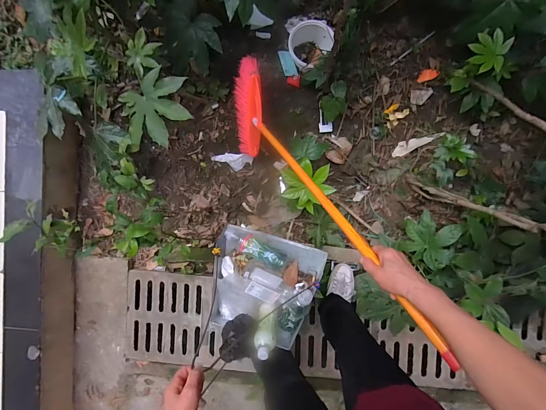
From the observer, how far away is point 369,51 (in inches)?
43.14

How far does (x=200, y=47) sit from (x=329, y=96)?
454 mm

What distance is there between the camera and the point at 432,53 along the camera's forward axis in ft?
3.617

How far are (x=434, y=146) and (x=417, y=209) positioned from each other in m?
0.243

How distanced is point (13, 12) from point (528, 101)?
2.029 meters

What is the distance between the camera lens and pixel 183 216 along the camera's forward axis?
1209mm

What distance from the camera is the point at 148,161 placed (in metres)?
1.182

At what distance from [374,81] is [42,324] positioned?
1505mm

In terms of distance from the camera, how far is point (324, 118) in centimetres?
110.2

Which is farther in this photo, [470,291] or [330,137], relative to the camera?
[330,137]

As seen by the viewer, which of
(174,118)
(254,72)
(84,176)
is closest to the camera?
(174,118)

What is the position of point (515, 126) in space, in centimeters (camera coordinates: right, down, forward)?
(90.8, -29.3, 108.4)

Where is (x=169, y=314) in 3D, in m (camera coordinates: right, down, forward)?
(-0.423, 0.448, 1.181)

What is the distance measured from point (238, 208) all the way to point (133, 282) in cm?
53.1

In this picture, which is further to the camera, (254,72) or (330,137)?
(330,137)

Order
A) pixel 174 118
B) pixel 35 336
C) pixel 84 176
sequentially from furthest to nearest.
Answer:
pixel 84 176, pixel 35 336, pixel 174 118

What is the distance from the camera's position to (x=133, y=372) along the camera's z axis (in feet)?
3.908

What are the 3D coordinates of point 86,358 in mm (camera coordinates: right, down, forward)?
(-782, 643, 1209)

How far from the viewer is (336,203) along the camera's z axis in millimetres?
1154

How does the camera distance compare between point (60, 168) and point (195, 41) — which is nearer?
point (195, 41)

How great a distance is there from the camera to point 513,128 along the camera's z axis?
1.087m

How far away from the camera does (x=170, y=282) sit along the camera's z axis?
118.2cm

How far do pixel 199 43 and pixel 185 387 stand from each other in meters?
0.924
